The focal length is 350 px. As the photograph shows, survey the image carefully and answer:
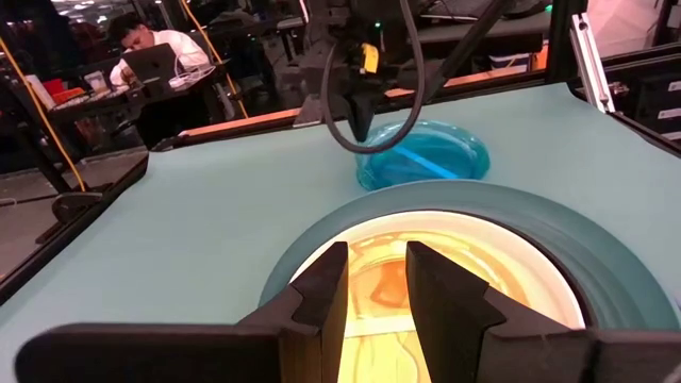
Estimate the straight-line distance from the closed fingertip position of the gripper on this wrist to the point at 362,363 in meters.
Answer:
0.13

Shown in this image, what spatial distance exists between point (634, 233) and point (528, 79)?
15.02 inches

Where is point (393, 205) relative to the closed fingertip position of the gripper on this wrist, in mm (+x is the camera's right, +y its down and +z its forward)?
(35, -9, 203)

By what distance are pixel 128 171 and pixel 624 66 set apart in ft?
2.80

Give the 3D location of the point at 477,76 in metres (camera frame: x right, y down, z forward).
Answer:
(0.248, -0.220, 0.636)

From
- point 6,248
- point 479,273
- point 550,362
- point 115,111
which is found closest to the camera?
point 550,362

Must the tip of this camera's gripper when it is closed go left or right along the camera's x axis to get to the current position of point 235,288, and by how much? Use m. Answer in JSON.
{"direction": "left", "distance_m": 0.115}

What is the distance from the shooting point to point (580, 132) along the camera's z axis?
433 millimetres

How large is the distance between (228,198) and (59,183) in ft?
8.90

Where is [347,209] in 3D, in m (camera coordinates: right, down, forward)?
(0.003, 0.013, 0.319)

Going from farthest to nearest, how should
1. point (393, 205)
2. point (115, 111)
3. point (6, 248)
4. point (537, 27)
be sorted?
point (6, 248)
point (115, 111)
point (537, 27)
point (393, 205)

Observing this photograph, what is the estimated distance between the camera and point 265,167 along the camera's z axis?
53.7cm

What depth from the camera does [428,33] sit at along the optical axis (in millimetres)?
898

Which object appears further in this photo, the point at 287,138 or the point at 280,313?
the point at 287,138

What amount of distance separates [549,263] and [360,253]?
0.13m

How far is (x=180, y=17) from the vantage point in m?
2.84

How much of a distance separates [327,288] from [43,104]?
251.5 cm

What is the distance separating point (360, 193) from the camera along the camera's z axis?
424mm

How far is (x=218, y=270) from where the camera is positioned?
362mm

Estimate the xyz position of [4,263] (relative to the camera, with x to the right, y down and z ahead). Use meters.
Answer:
(-2.179, 0.440, 2.196)

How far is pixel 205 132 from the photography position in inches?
28.02

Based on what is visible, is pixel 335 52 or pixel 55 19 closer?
pixel 335 52

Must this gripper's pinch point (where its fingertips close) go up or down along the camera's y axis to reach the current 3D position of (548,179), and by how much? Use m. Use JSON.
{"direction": "up", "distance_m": 0.036}

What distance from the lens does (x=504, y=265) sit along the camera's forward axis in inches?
9.31

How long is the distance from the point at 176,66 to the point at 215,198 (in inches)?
76.30

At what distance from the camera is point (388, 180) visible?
0.39 metres
